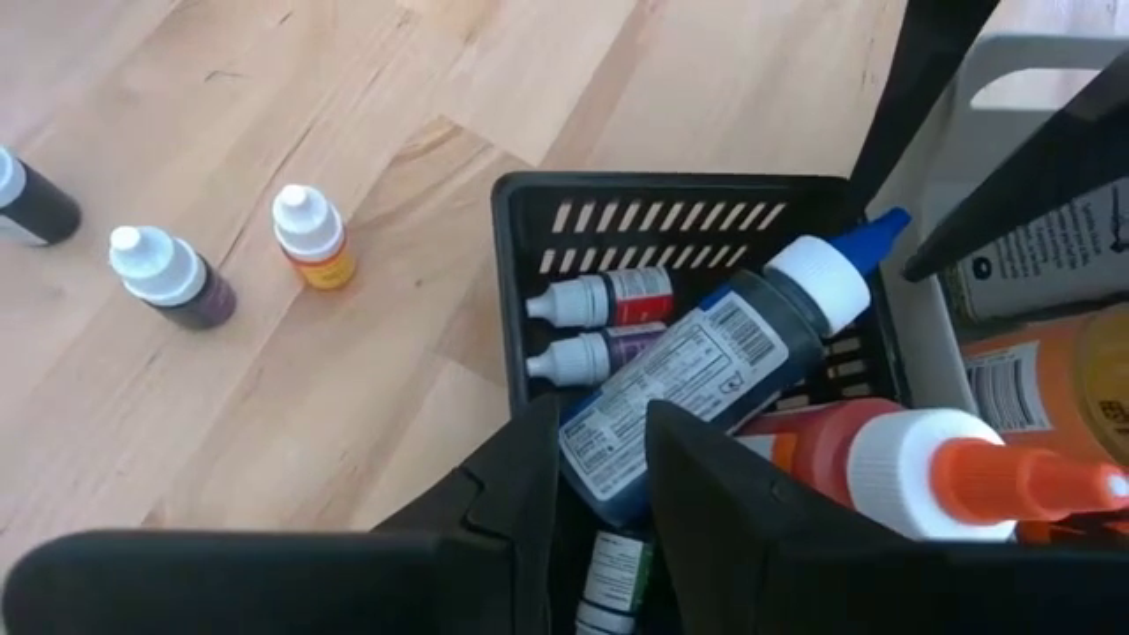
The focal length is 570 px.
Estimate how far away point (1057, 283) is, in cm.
18.9
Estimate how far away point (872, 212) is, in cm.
18.8
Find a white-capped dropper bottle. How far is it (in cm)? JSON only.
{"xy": [304, 212], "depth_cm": 14.7}
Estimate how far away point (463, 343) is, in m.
0.191
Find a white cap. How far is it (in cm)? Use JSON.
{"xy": [808, 261], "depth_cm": 15.1}
